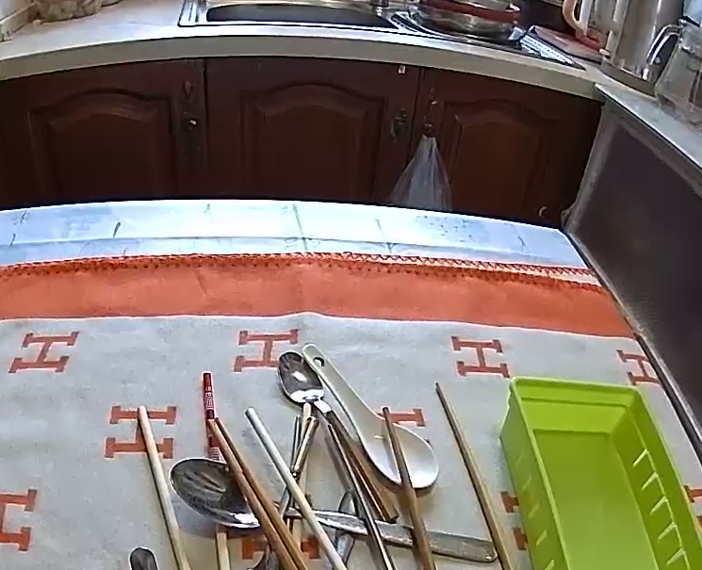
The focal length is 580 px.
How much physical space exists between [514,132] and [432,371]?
783mm

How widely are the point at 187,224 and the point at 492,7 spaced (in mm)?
879

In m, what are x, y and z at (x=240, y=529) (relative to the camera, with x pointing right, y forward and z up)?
(-0.062, 0.311, -0.142)

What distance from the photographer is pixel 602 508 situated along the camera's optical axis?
1.197ft

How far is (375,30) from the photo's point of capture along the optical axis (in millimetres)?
1004

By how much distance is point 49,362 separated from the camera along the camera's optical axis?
394mm

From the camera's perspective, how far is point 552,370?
47.3cm

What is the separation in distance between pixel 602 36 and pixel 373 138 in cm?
65.8

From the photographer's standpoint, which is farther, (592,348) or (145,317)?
(592,348)

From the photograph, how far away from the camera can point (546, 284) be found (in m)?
0.578

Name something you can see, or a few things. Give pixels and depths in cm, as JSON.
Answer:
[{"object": "grey cabinet", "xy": [698, 303], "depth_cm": 80.0}, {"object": "butter knife", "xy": [457, 547], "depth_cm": 32.1}, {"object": "long green tray", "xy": [604, 529], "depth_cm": 35.0}, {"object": "sink", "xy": [293, 13], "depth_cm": 114.4}, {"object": "H-patterned cloth", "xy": [39, 548], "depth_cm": 27.4}, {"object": "white ceramic spoon", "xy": [418, 464], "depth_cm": 36.2}]

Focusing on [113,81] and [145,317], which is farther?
[113,81]

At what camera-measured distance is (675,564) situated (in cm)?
31.4

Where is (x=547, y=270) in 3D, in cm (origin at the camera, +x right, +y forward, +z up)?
(21.2, 60.3, 2.4)

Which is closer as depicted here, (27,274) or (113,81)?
(27,274)

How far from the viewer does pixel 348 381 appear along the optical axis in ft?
1.386

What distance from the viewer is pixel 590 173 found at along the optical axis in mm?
1092

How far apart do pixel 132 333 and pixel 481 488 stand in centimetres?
28.5
